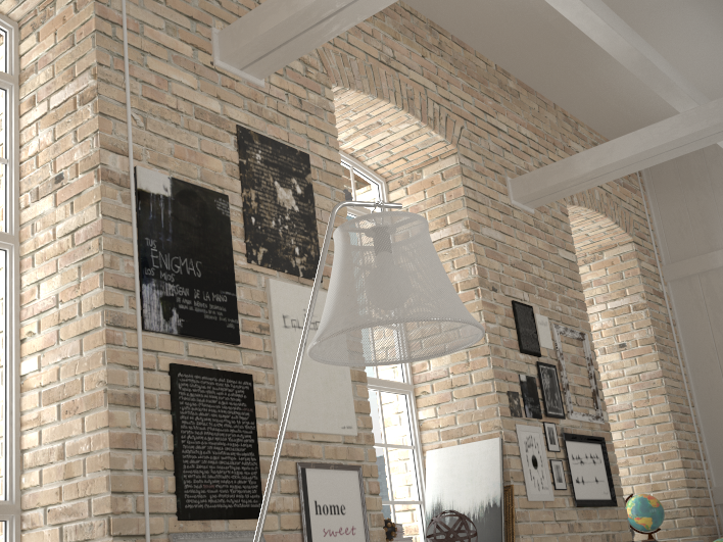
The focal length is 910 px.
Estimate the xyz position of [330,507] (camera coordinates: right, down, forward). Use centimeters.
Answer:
(-16, 118, 452)

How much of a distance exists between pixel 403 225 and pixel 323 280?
9.00ft

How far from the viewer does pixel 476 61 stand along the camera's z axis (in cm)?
748

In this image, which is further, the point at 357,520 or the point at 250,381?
the point at 357,520

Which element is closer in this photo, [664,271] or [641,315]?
[641,315]

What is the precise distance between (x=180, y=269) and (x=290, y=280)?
806 millimetres

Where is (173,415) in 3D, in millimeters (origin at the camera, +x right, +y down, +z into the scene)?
(-816, 628, 3873)

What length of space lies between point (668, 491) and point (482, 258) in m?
3.47

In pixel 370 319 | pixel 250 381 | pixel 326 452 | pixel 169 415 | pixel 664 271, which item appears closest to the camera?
pixel 370 319

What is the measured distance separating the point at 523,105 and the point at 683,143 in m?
1.70

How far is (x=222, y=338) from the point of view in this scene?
4.23m

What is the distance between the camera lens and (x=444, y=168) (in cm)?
682

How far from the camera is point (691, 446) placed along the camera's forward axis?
29.1 ft

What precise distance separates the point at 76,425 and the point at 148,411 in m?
0.31

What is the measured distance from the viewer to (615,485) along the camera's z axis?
728 cm

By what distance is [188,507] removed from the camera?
3.78m

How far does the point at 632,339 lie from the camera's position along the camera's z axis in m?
9.05

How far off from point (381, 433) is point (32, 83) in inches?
128

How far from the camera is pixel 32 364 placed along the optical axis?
13.2 ft

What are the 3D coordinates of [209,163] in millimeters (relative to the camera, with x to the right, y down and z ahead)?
(-765, -540, 4550)

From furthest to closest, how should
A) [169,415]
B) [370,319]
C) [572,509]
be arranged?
[572,509] → [169,415] → [370,319]

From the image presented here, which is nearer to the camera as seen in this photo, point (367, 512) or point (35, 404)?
point (35, 404)

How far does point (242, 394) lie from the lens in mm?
4233
